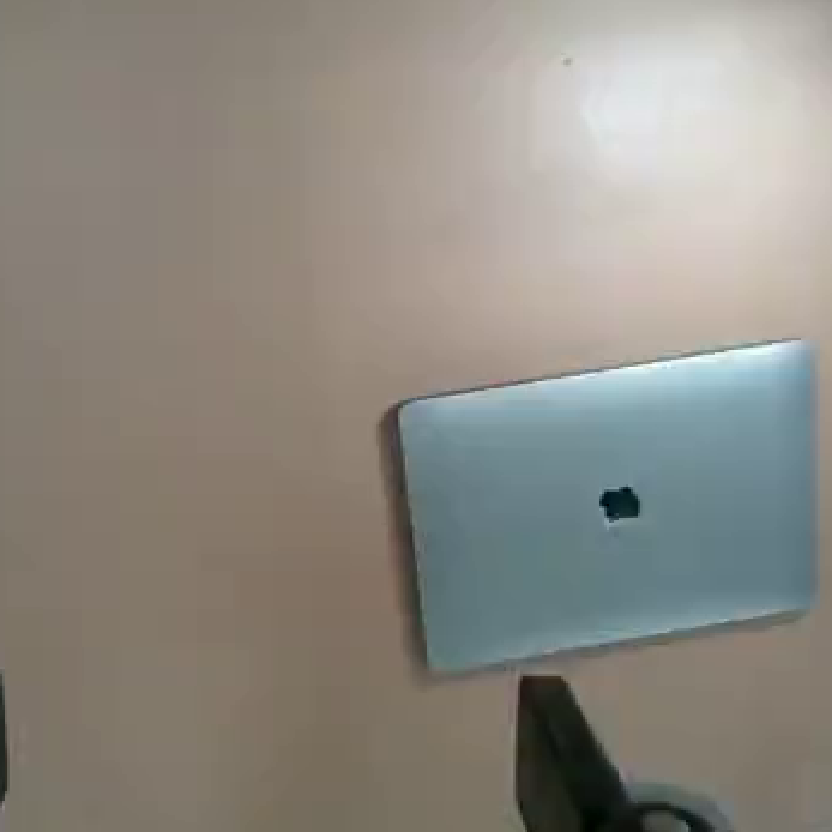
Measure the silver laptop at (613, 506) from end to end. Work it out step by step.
Physical size ≈ 29.7 cm
Edge pixels: (413, 538), (813, 476)
Size in the image = √((813 - 413)² + (538 - 476)²) = 405 px
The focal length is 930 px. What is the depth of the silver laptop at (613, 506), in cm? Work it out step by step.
Depth = focal length × physical size / size in the image = 930 × 29.7 / 405 = 68.2 cm
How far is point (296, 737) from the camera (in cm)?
70.3
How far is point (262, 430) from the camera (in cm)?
64.8
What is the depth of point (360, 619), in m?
0.685
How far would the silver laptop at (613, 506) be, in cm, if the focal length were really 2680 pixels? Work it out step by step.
Depth = focal length × physical size / size in the image = 2680 × 29.7 / 405 = 196.5 cm
